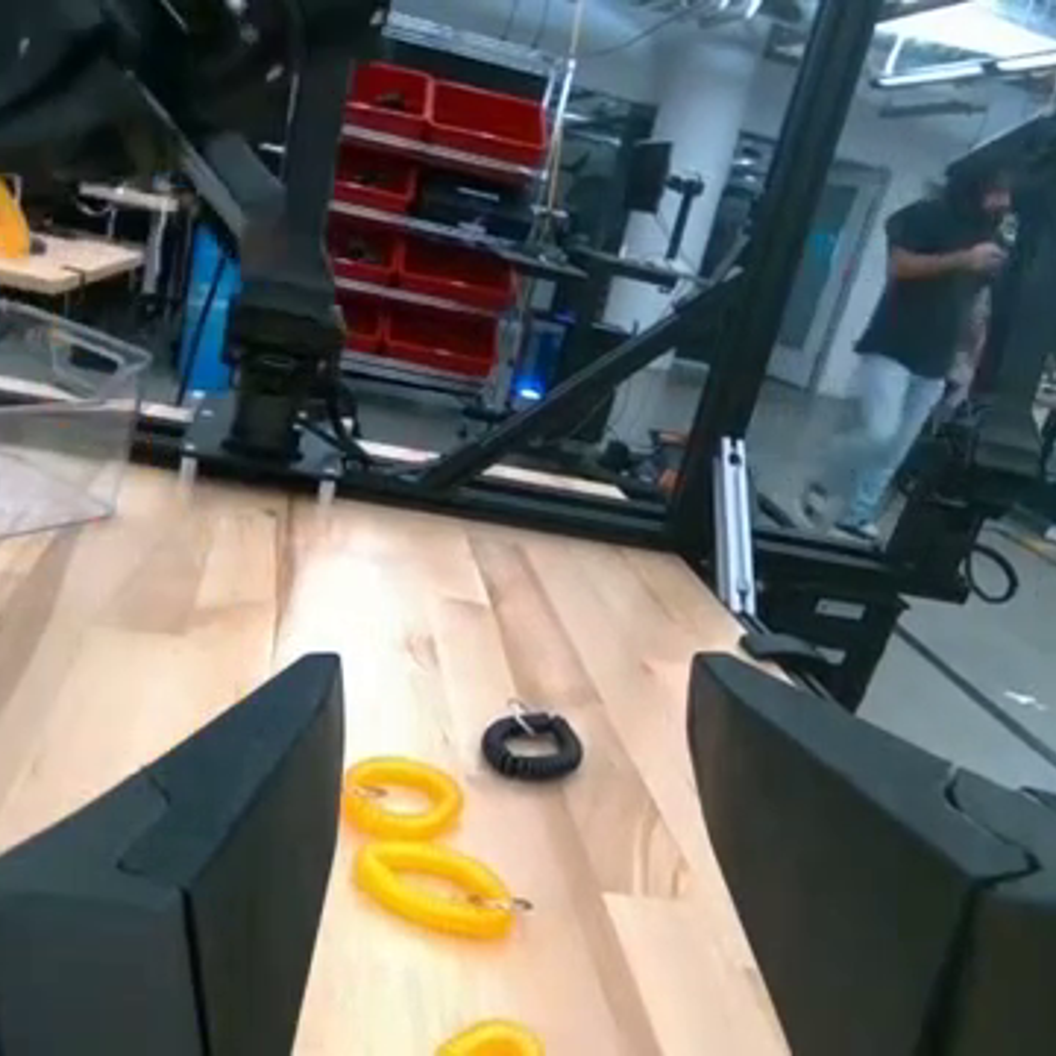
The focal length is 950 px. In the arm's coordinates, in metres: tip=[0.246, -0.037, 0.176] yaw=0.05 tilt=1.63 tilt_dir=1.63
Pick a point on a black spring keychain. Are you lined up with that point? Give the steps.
Black spring keychain: at (529, 723)
Going straight down, the gripper lands: below the image
Gap right in the image ~ 0.077 m
Gap up in the image ~ 0.334 m
Image right, in the arm's axes = (cos(yaw), sin(yaw)) = (cos(0.05), sin(0.05)) = (0.999, 0.050)
Image up, in the arm's axes = (-sin(yaw), cos(yaw)) = (-0.050, 0.999)
Move = gap right * image right + gap up * image up = 0.077 * (0.999, 0.050) + 0.334 * (-0.050, 0.999) = (0.060, 0.338) m
New position = tip + move = (0.246, -0.037) + (0.060, 0.338) = (0.306, 0.301) m
Length of the move = sqrt(0.060**2 + 0.338**2) = 0.343 m
Lined up (within 0.02 m)? 0.343 >= 0.02, so no
